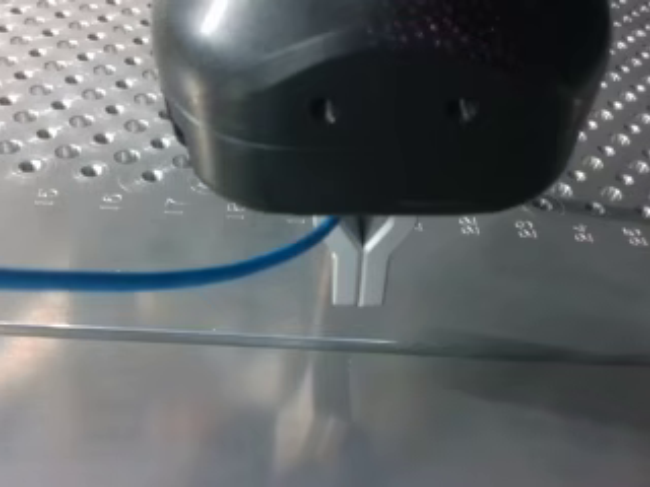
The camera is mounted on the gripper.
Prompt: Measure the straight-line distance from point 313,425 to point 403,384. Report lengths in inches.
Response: 1.1 inches

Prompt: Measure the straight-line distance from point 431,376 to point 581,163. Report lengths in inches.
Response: 5.3 inches

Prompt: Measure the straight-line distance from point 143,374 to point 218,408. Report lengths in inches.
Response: 0.8 inches

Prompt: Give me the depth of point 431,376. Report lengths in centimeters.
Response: 16.3 centimeters

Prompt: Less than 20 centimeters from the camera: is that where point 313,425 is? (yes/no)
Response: yes

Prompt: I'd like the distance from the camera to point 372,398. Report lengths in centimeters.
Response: 15.5 centimeters

